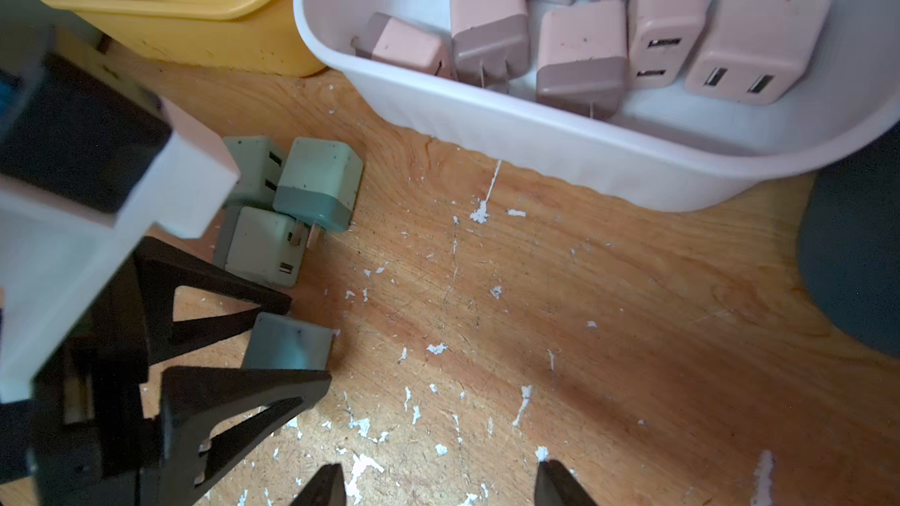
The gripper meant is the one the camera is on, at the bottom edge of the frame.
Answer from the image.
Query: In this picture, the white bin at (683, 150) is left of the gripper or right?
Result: right
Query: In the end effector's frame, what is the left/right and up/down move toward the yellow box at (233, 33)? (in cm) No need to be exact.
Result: 13 cm to the left and 13 cm up
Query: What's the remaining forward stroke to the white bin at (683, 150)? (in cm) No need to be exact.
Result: 6 cm
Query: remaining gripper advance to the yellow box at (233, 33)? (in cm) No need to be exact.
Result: 18 cm
